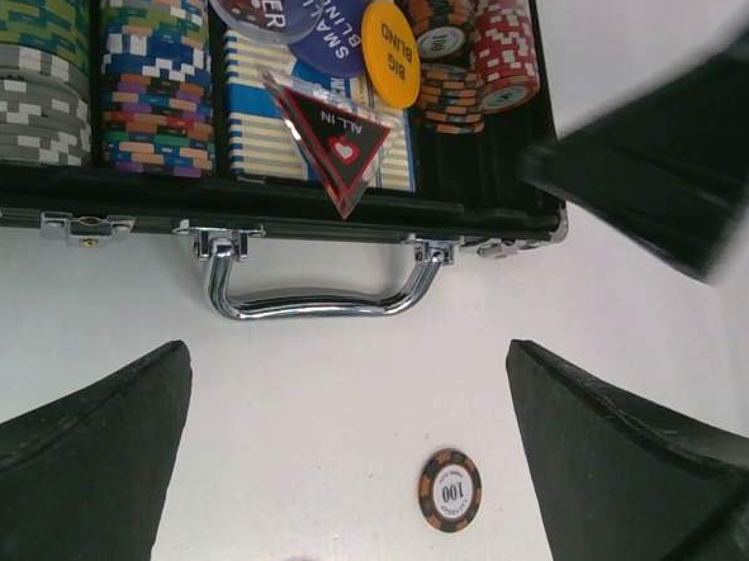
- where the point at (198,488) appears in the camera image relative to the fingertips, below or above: below
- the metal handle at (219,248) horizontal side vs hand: left
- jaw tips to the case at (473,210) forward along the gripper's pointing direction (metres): 0.12
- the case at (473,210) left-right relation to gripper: right
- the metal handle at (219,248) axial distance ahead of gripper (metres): 0.06
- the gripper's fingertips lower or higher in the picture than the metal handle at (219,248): lower
